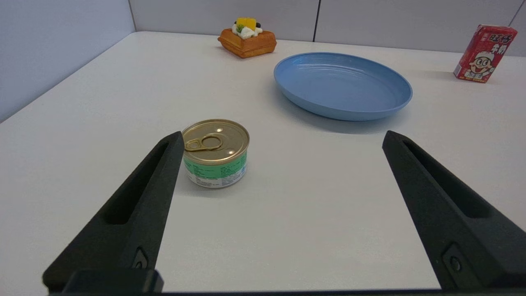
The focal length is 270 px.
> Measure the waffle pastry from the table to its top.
3.8 cm
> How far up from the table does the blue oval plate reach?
2.7 cm
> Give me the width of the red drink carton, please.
5.6 cm
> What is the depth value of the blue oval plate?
41.8 cm
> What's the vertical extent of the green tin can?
3.3 cm
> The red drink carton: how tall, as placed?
8.3 cm
